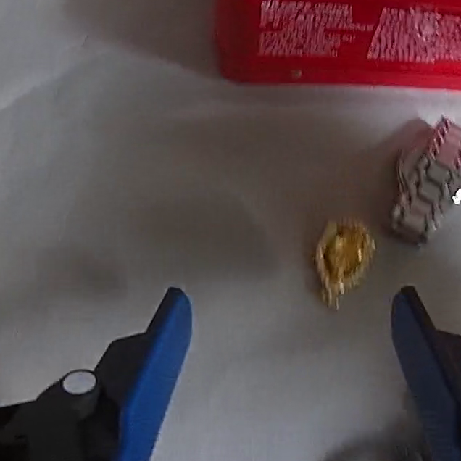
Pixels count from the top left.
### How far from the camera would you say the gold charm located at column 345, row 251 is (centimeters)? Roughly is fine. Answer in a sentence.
In camera coordinates, the gold charm located at column 345, row 251 has a depth of 16cm.

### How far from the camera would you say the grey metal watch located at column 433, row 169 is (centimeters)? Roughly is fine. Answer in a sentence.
In camera coordinates, the grey metal watch located at column 433, row 169 has a depth of 16cm.

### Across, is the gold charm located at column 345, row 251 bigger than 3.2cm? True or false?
False.

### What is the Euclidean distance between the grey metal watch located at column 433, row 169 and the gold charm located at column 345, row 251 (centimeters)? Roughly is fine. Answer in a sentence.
The distance from the grey metal watch located at column 433, row 169 to the gold charm located at column 345, row 251 is 5cm.

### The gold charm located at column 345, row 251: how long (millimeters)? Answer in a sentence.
In real life, the gold charm located at column 345, row 251 is about 29mm long.

